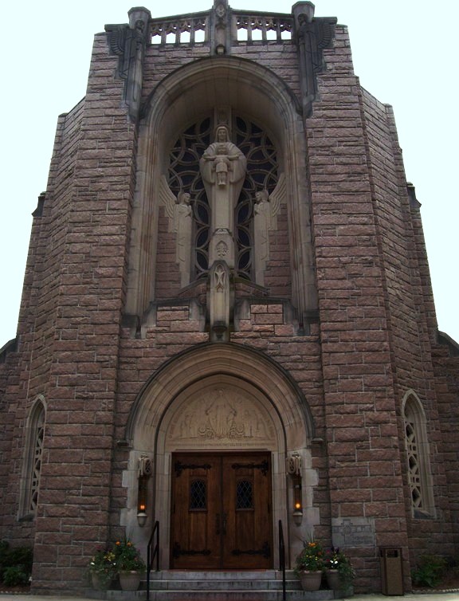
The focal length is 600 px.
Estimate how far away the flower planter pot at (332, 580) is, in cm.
933.6
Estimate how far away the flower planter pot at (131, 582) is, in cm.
935.2
